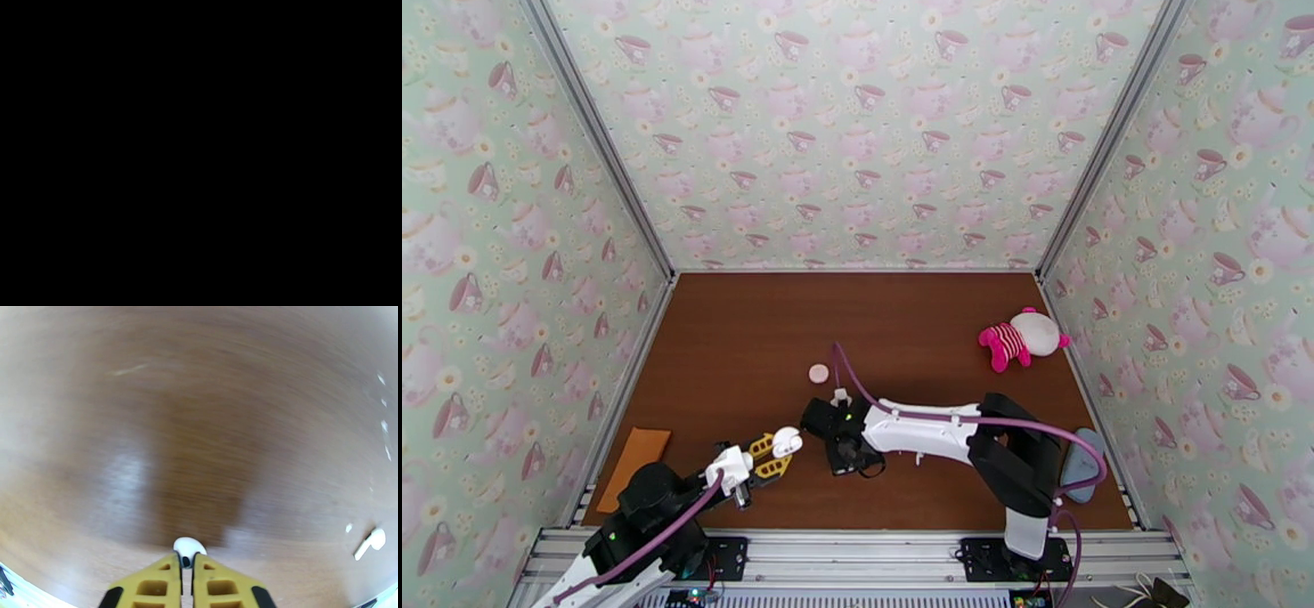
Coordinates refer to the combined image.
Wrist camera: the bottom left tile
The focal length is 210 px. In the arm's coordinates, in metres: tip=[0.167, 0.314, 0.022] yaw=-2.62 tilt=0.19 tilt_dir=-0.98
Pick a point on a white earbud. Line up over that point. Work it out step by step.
White earbud: at (186, 548)
Where the gripper would land: (195, 549)
Gap right in the image ≈ -0.004 m
Gap up in the image ≈ 0.003 m
Image right, in the arm's axes = (cos(yaw), sin(yaw)) = (cos(-2.62), sin(-2.62)) = (-0.867, -0.498)
Image up, in the arm's axes = (-sin(yaw), cos(yaw)) = (0.498, -0.867)
Move = gap right × image right + gap up × image up = -0.004 × (-0.867, -0.498) + 0.003 × (0.498, -0.867) = (0.005, -0.001) m
Goal = tip + move = (0.167, 0.314) + (0.005, -0.001) = (0.172, 0.313) m
Distance to move = √(0.005² + (-0.001)²) = 0.005 m
Lined up to begin with (within 0.02 m)? 0.005 < 0.02, so yes
